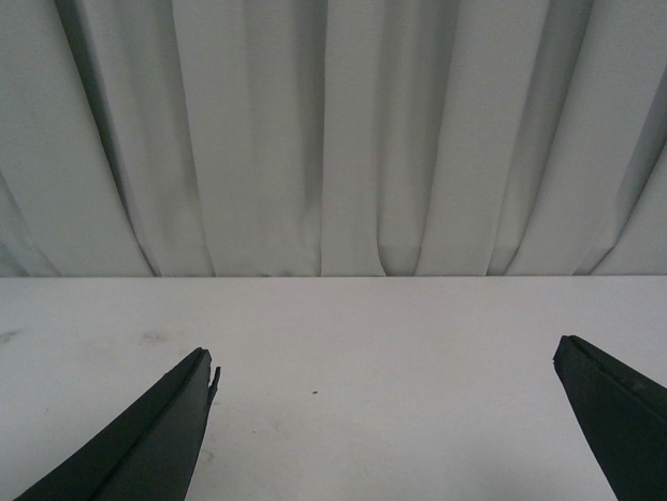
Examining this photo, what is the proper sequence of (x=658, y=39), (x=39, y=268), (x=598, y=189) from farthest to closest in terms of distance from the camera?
(x=39, y=268)
(x=598, y=189)
(x=658, y=39)

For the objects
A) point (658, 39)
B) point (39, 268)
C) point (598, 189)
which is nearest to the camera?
point (658, 39)

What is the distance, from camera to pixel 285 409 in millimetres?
402

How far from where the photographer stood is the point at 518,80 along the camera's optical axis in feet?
1.331

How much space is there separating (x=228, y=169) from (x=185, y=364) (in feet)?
1.339

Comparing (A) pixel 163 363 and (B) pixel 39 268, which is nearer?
(A) pixel 163 363

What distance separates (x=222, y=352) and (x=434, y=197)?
0.966 ft

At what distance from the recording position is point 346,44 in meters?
0.388

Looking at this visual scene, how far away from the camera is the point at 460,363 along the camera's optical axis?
1.478 feet

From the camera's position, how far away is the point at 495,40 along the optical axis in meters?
0.387

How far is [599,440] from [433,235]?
453 millimetres

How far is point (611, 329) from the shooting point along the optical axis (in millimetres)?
499

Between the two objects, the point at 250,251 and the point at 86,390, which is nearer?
the point at 86,390

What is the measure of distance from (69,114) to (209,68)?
0.167 m

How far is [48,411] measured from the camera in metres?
0.404

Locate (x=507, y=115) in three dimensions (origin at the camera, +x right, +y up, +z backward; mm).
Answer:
(174, 134, -426)

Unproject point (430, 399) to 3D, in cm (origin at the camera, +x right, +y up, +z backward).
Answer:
(9.3, -14.3, -40.9)

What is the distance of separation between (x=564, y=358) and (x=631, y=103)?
433 millimetres

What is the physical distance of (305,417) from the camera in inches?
15.46

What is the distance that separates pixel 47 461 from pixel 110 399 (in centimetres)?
7.0

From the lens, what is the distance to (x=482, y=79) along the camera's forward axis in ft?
1.335

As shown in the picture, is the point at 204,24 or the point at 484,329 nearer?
the point at 204,24

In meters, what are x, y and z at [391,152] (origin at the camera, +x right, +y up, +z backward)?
(0.064, 0.109, -0.475)
